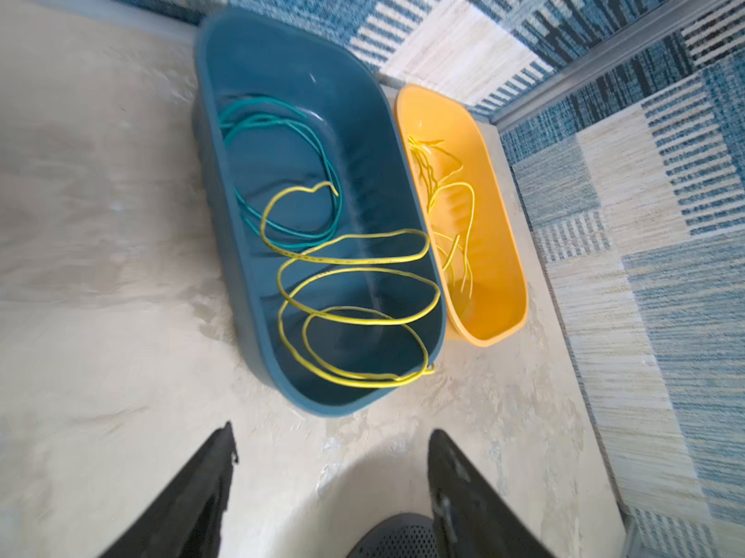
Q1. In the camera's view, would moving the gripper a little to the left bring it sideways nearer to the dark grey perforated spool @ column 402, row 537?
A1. no

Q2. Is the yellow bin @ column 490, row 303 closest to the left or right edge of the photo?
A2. right

